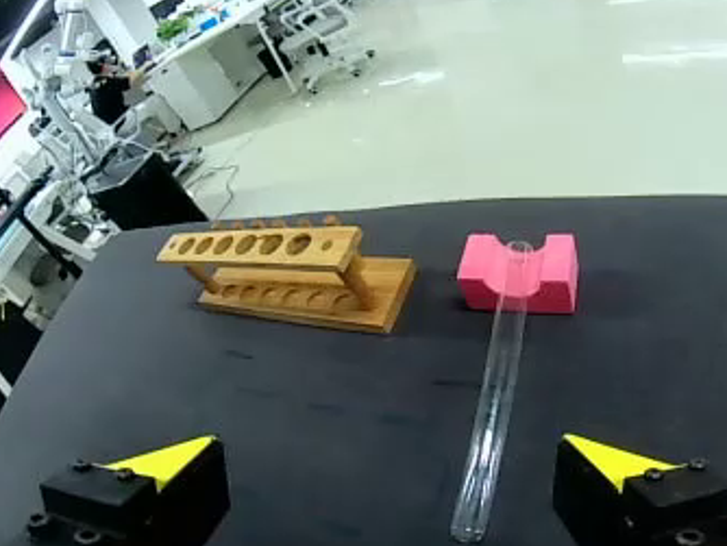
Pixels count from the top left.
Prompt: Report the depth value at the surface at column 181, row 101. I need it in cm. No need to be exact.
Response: 367 cm

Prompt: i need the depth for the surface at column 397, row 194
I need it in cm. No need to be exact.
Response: 190 cm

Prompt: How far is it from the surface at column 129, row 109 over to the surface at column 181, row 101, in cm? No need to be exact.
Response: 48 cm

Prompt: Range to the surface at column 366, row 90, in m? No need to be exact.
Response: 2.79 m

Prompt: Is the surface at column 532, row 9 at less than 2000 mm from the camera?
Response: Nope

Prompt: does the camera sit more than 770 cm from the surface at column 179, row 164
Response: Nope

